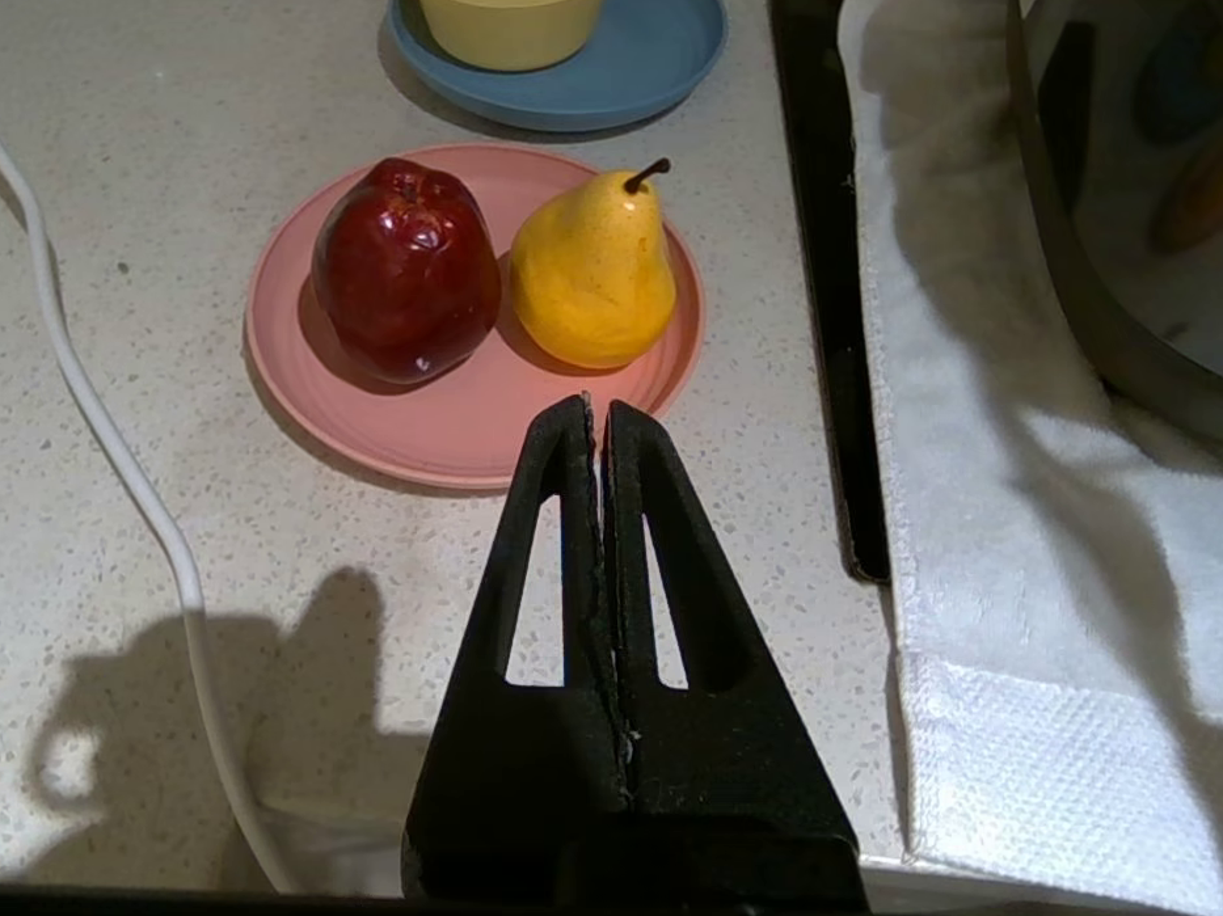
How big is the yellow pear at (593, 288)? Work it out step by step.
Real size ≈ 7.8 cm
Endpoints: (588, 181), (597, 368)
Size in the image = √((597 - 588)² + (368 - 181)²) = 187 px
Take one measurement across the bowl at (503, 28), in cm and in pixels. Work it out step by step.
Real size ≈ 9.5 cm
Endpoints: (429, 28), (594, 28)
Size in the image = 594 - 429 = 165 px
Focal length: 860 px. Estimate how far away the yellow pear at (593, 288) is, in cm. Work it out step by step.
Depth = focal length × real size / size in the image = 860 × 7.8 / 187 = 35.9 cm
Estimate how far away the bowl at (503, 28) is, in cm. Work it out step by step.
Depth = focal length × real size / size in the image = 860 × 9.5 / 165 = 49.5 cm
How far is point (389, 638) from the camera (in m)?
0.32
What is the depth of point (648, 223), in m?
0.32
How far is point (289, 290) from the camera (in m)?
0.39
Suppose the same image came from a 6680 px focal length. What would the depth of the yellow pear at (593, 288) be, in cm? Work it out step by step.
Depth = focal length × real size / size in the image = 6680 × 7.8 / 187 = 278.6 cm
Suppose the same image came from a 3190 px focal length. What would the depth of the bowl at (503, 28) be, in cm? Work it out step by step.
Depth = focal length × real size / size in the image = 3190 × 9.5 / 165 = 183.7 cm
